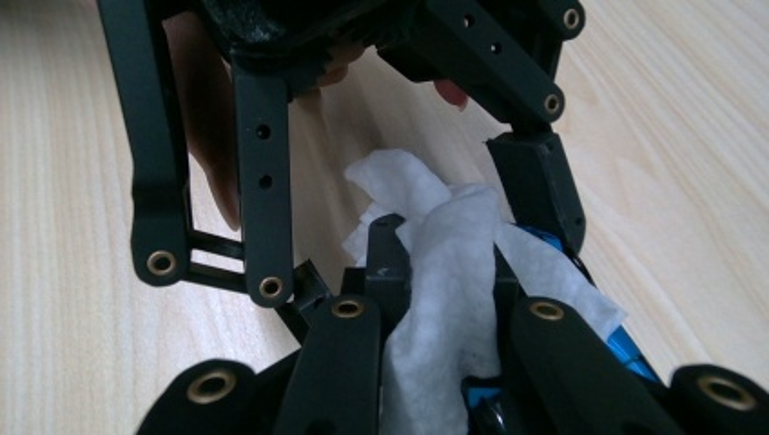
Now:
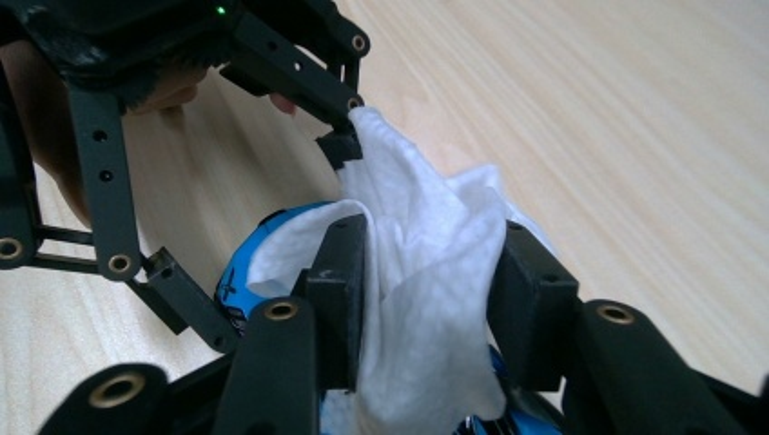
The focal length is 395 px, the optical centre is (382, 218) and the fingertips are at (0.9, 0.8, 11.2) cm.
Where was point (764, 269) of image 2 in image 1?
out of view
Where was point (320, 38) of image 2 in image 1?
[515, 10]
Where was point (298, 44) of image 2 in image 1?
[494, 17]
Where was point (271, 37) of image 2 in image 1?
[468, 7]
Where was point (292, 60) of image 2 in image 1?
[490, 40]
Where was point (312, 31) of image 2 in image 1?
[512, 1]
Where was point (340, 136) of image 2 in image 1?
[526, 142]
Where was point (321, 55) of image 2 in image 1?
[516, 33]
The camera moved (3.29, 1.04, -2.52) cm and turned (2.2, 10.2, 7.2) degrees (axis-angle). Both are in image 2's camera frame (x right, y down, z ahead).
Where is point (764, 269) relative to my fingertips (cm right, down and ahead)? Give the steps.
Same point in image 1: out of view, so can't triangulate
Depth by eye ≈ 19.3 cm
Right of the camera = (x - centre x) · depth / focal length = (764 - 382) · 19.3 / 395 = 18.7 cm
Down from the camera = (y - centre y) · depth / focal length = (269 - 218) · 19.3 / 395 = 2.5 cm
From the fingertips = (right, down, depth) - fingertips = (18.7, 2.5, 19.3) - (0.9, 0.8, 11.2) = (17.8, 1.7, 8.1) cm
Is that point where the fingertips would close? no
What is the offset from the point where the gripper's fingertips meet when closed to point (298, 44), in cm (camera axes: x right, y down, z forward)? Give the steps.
Same point in image 1: (494, 17)
Lens distortion: small
Without the rotation = (494, 17) rotated by (-2.2, -10.2, -7.2) degrees = (396, 33)
Disparity in x = 396 - 298 = 98 px
Pixels from centre = 396 - 382 = 14 px
Depth = (focal length · move right - pixels from centre · move ahead) / disparity = (395 · 3.29 - 14 · (-2.52)) / 98 = (1299.55 - (-35.28)) / 98 = 1334.83 / 98 = 13.6 cm
Right of the camera = (x - centre x) · depth / focal length = (298 - 382) · 13.6 / 395 = -2.9 cm
Down from the camera = (y - centre y) · depth / focal length = (44 - 218) · 13.6 / 395 = -6.0 cm
From the fingertips = (right, down, depth) - fingertips = (-2.9, -6.0, 13.6) - (0.9, 0.8, 11.2) = (-3.8, -6.8, 2.4) cm
Is that point where the fingertips would close? no
